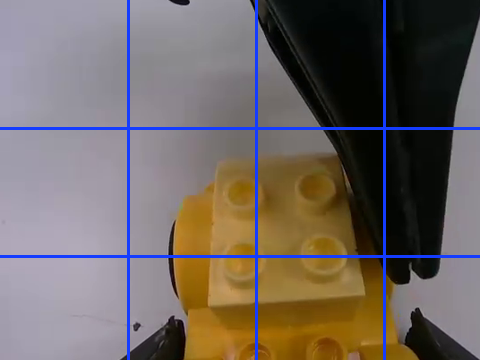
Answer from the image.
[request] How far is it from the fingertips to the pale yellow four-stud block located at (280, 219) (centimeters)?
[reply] 3.5 cm
